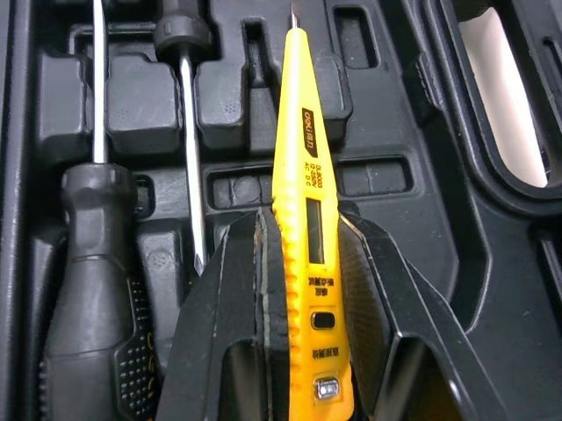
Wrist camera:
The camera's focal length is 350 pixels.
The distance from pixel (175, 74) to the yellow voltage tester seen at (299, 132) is 46 millimeters.
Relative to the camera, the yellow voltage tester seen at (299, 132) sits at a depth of 97 millimeters.
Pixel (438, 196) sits 124 millimeters from the camera.
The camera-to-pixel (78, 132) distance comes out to 99 millimeters.
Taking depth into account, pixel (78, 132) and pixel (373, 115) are 97 millimeters apart.
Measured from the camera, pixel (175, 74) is 109 millimeters away.
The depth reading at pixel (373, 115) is 125 millimeters.
